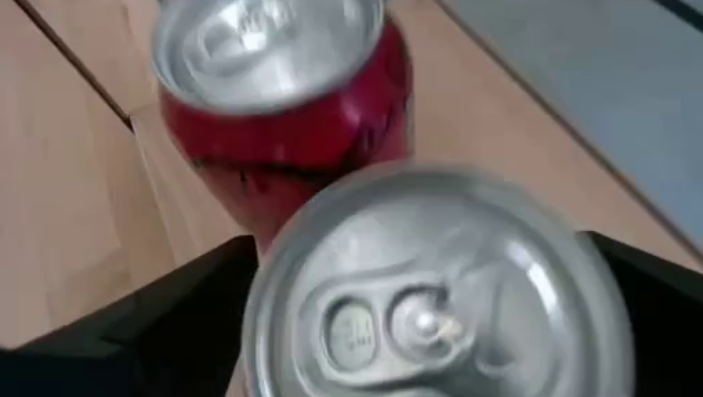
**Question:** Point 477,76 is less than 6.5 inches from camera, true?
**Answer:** no

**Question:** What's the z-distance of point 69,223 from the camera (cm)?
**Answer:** approx. 28.6 centimeters

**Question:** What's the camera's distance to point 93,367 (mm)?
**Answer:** approx. 55 millimeters

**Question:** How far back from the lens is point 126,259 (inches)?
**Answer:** approx. 10.5 inches

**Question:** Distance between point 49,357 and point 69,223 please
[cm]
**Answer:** approx. 27.8 centimeters

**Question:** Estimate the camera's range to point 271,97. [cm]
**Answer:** approx. 9.0 centimeters

